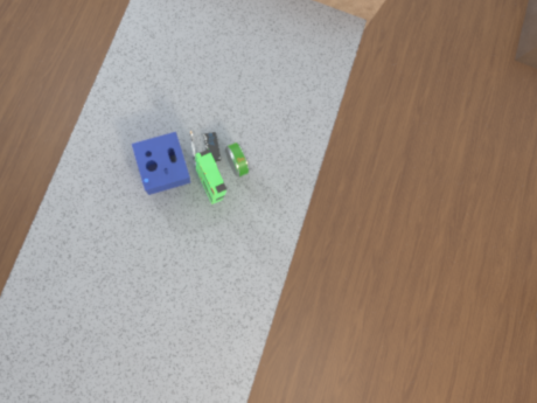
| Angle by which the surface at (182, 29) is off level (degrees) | 0 |
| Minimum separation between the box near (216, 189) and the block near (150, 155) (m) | 0.02 |
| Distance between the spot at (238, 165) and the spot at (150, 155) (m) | 0.22 |
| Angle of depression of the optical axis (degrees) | 78 |
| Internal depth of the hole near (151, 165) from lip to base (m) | 0.04 |
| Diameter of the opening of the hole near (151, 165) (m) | 0.03 |
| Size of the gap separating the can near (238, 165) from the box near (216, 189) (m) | 0.05 |
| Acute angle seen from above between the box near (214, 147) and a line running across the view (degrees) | 78 |
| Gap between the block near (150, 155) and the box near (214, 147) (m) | 0.06 |
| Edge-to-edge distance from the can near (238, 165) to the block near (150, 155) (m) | 0.11 |
